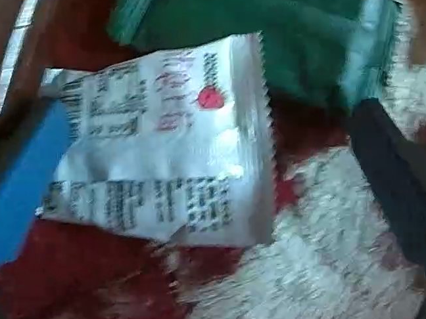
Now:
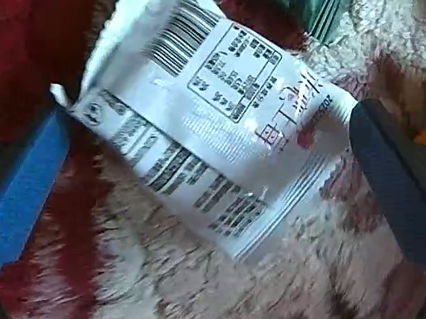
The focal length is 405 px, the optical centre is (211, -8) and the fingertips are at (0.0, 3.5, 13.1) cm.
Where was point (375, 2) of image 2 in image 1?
[406, 81]
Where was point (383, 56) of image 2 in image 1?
[422, 127]
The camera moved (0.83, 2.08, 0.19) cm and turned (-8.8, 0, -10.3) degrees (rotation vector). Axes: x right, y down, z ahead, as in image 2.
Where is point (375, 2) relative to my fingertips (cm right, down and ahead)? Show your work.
Match in image 1: (406, 81)
Lens distortion: too large to triangulate
Depth ≈ 14.0 cm
Right of the camera ≈ 6.0 cm
Down from the camera ≈ 0.4 cm
From the fingertips = (right, down, depth) - fingertips = (6.0, 0.4, 14.0) - (0.0, 3.5, 13.1) = (6.0, -3.1, 0.9) cm
Between the fingers? no
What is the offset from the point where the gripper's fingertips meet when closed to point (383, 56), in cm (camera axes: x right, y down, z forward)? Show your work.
Match in image 1: (422, 127)
Lens distortion: too large to triangulate
Depth ≈ 13.7 cm
Right of the camera ≈ 6.3 cm
Down from the camera ≈ 2.3 cm
From the fingertips = (right, down, depth) - fingertips = (6.3, 2.3, 13.7) - (0.0, 3.5, 13.1) = (6.3, -1.2, 0.6) cm
Between the fingers? no
